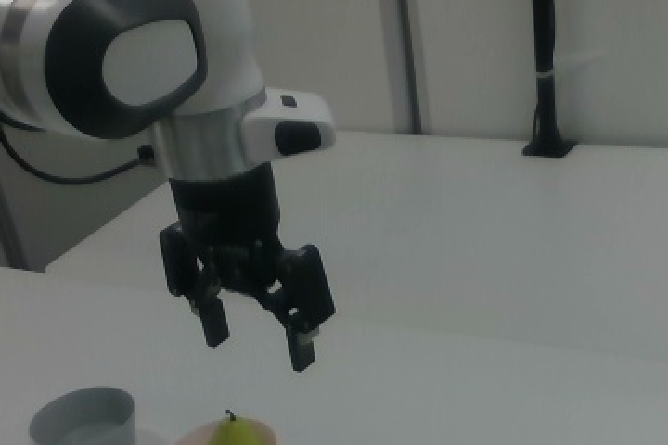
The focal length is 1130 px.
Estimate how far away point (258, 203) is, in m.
0.81
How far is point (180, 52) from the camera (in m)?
0.70
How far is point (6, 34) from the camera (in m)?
0.68
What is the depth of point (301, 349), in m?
0.87
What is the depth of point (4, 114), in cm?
72.4
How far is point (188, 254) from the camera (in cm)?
89.0
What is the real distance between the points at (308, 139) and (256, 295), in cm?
12.7
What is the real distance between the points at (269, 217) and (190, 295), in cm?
11.9
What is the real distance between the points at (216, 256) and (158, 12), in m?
0.22
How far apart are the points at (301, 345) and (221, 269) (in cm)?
8.5
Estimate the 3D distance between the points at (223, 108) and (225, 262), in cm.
13.6
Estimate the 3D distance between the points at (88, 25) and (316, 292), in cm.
25.7
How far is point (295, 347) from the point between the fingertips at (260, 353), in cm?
5.5
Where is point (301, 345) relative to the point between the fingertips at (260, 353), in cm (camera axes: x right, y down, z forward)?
3.6, -0.5, -4.6
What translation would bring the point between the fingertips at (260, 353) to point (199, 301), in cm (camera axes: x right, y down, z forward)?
-4.8, -4.1, -0.9
